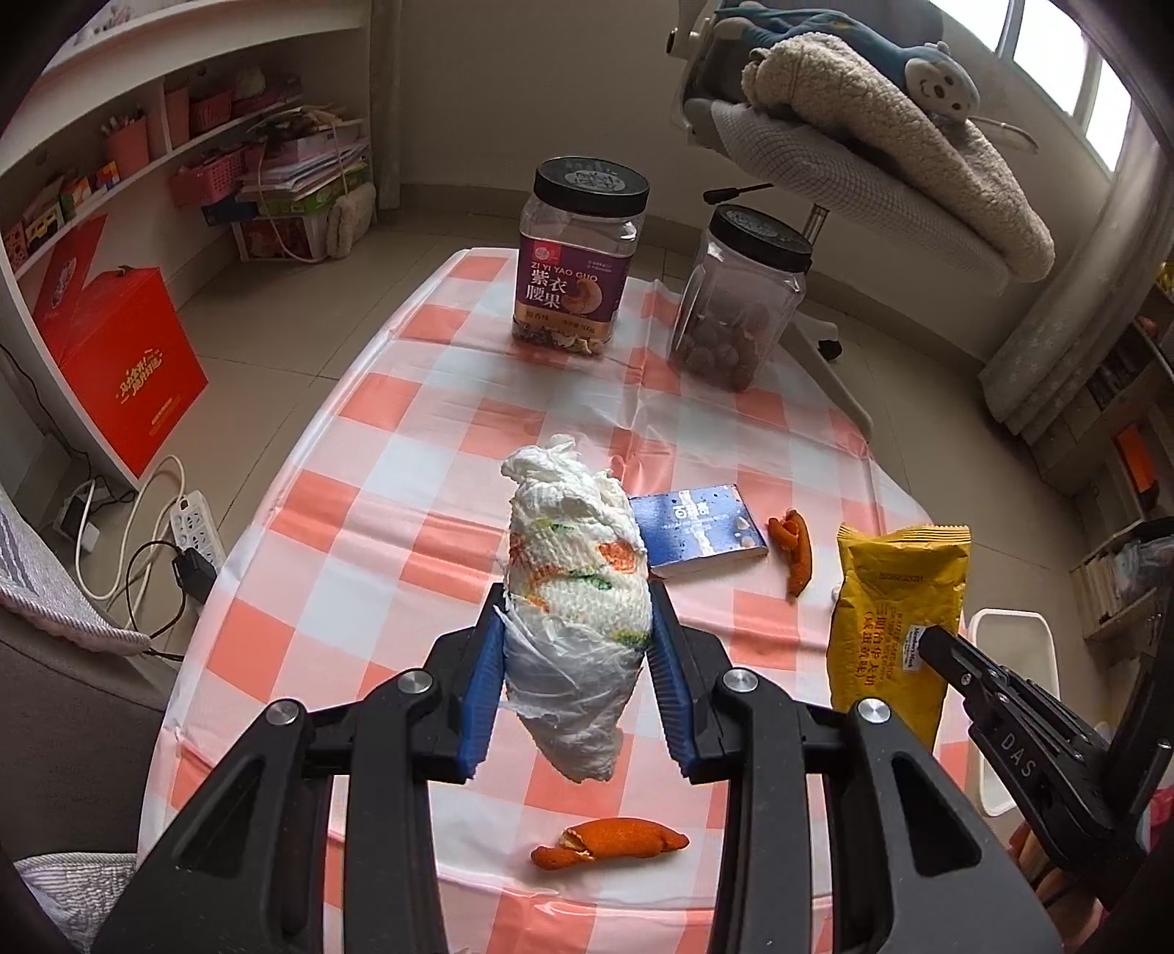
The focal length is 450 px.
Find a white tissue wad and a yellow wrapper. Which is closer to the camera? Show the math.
White tissue wad: pixel (577, 577), depth: about 10.2 cm
Yellow wrapper: pixel (907, 577), depth: about 17.7 cm
Depths: 10.2 < 17.7
Closer: white tissue wad
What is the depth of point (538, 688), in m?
0.097
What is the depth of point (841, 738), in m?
0.062
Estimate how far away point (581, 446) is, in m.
0.354
